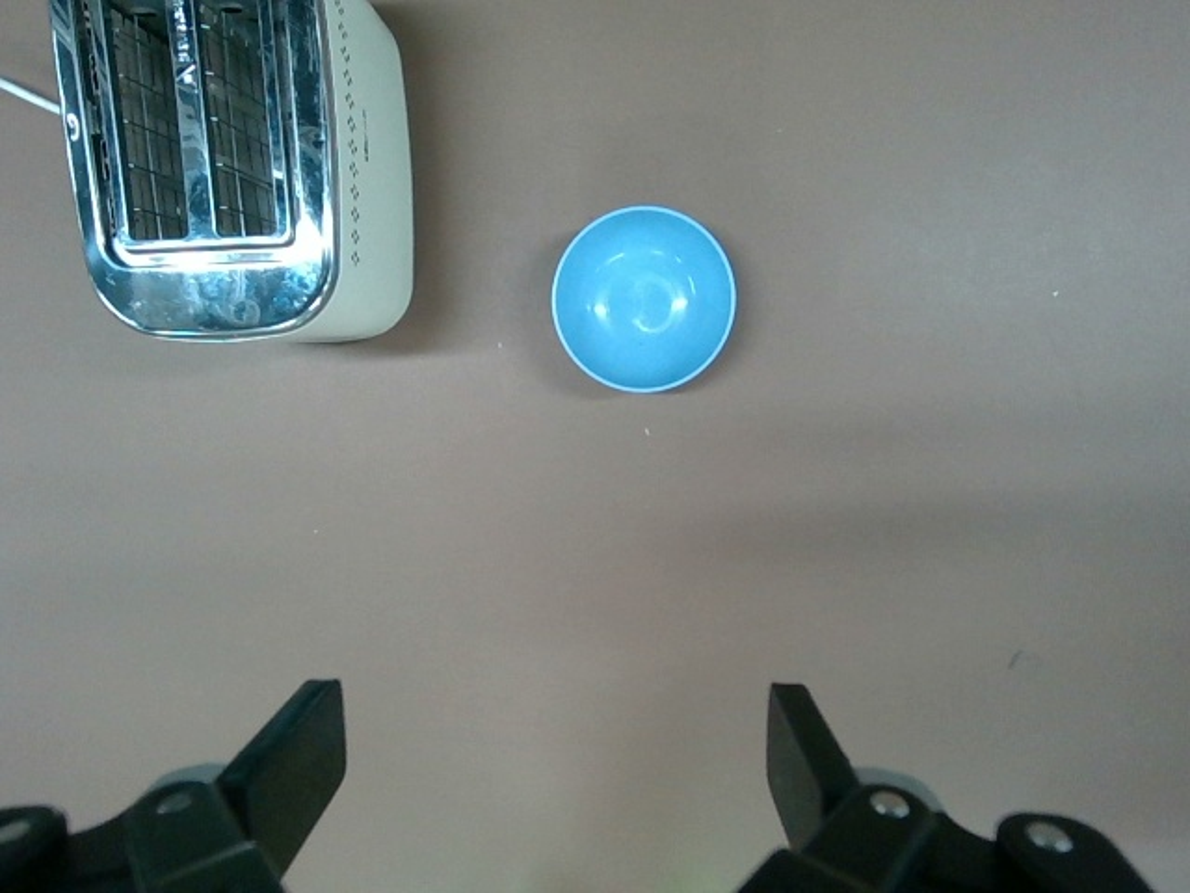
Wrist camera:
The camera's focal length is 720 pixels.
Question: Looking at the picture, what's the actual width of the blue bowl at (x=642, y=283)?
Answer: 137 mm

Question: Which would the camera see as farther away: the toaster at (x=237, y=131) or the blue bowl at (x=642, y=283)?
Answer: the blue bowl

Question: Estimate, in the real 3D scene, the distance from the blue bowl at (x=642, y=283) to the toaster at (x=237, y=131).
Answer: 292 mm

